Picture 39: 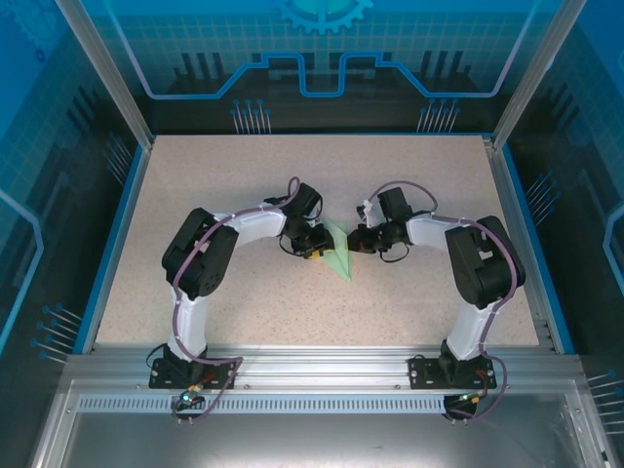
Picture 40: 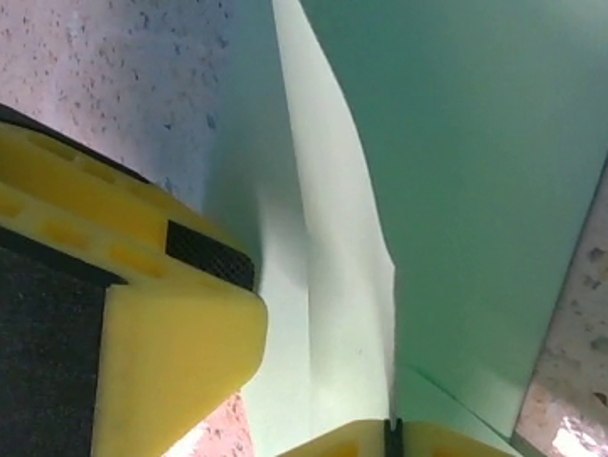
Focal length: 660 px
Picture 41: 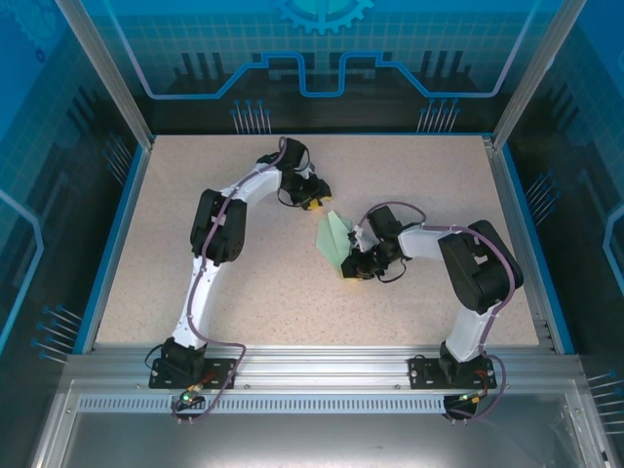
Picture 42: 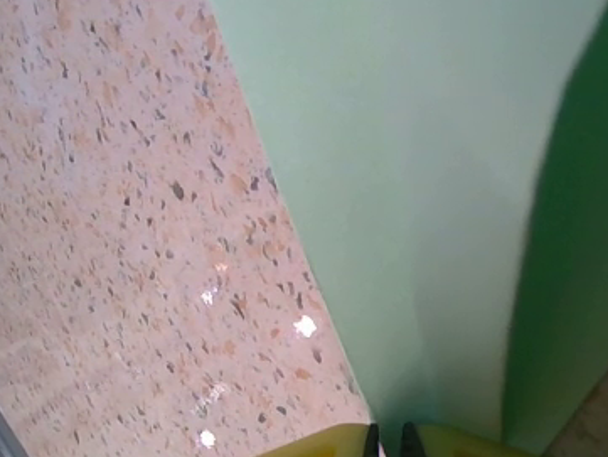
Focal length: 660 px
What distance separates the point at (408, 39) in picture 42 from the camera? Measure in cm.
7 cm
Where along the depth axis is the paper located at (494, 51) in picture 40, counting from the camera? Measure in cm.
10 cm
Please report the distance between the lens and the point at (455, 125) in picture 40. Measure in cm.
11 cm
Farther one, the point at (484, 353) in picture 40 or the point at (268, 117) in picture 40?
the point at (268, 117) in picture 40
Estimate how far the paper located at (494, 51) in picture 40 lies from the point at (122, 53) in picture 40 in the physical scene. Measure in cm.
12 cm
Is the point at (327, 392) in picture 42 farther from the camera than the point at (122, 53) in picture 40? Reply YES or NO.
NO
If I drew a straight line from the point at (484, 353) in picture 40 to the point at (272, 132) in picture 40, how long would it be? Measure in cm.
7 cm
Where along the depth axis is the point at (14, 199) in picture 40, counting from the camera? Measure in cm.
11 cm
